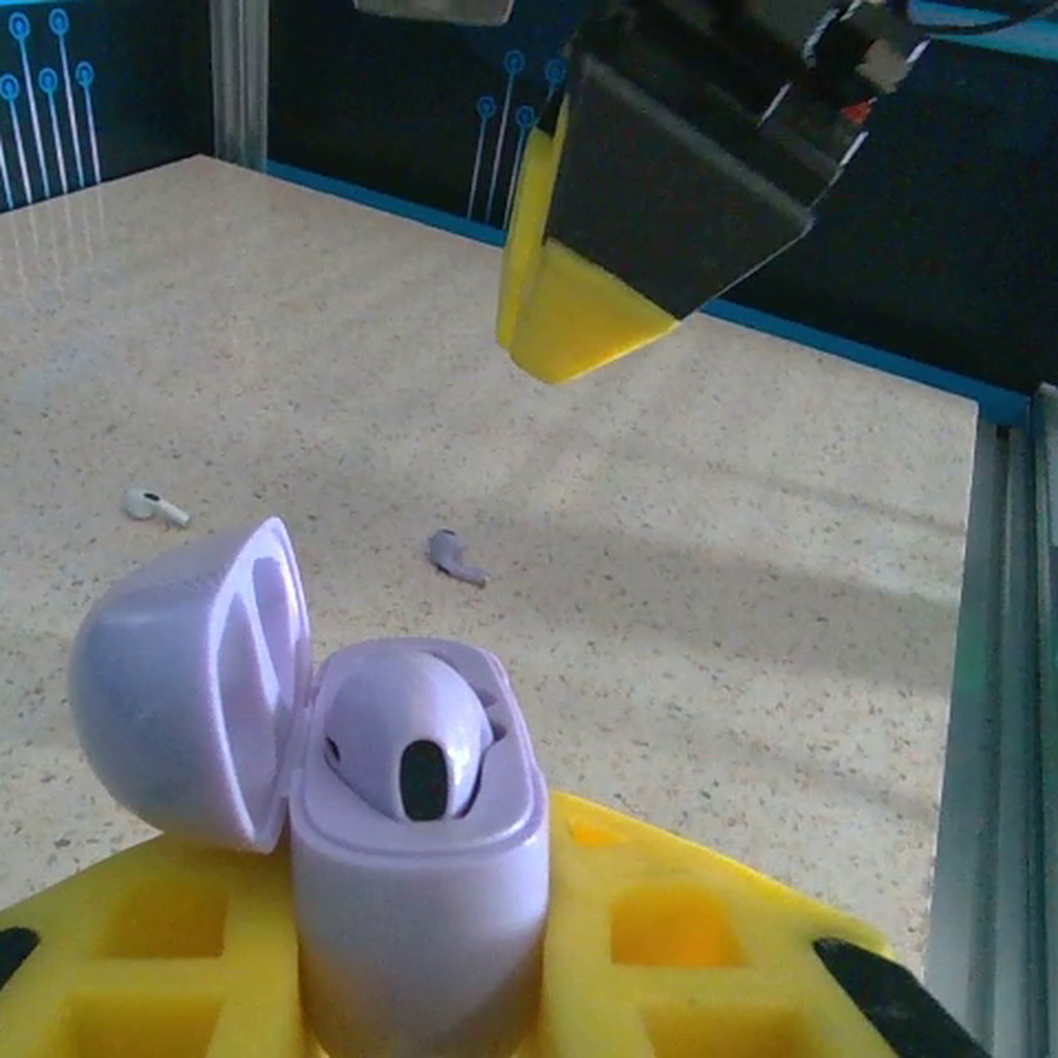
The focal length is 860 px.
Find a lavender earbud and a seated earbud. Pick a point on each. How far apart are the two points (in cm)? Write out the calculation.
Lavender earbud: pixel (452, 560), depth ≈ 40.3 cm
Seated earbud: pixel (411, 754), depth ≈ 6.2 cm
Offset in the image plane ≈ 2.0 cm
Depth offset = 40.3 - 6.2 = 34.1 cm
Total distance = sqrt(offset in the image plane^2 + depth offset^2) = sqrt(2.0^2 + 34.1^2) = 34.2 cm
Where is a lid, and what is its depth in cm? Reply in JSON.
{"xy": [186, 691], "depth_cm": 5.7}
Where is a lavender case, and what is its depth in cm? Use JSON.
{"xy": [417, 882], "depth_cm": 5.7}
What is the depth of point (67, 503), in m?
0.407
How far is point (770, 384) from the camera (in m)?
0.579
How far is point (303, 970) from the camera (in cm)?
6.3
